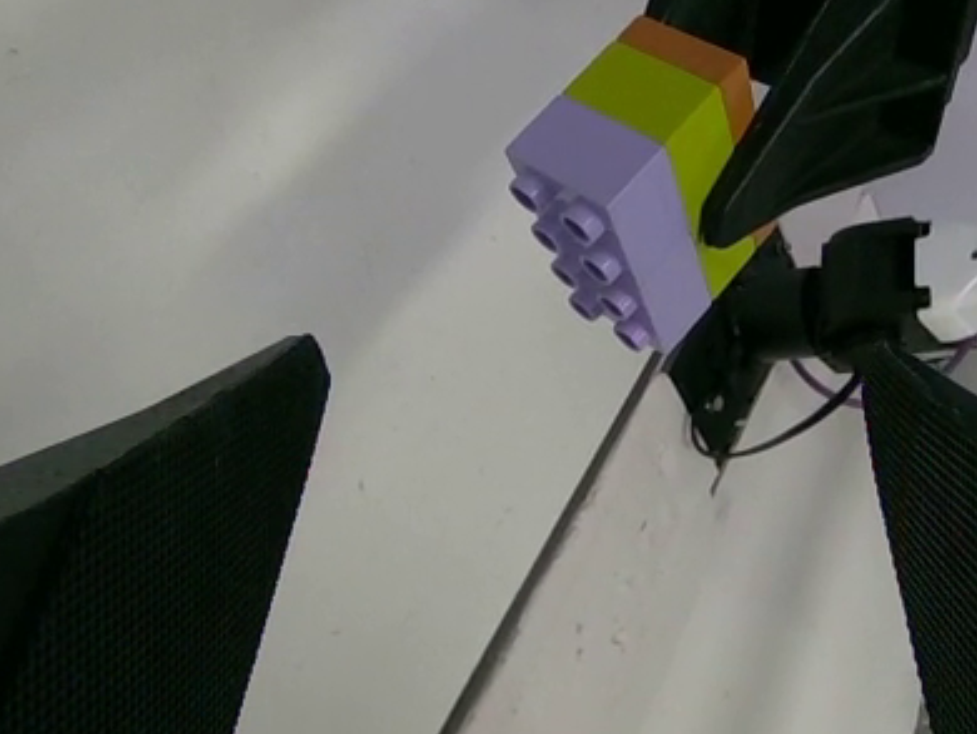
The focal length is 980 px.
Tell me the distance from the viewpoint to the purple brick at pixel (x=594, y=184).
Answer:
That's 0.202 meters.
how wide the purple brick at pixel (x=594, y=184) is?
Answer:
0.033 meters or so.
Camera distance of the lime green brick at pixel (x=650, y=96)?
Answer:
I'd estimate 0.212 meters.
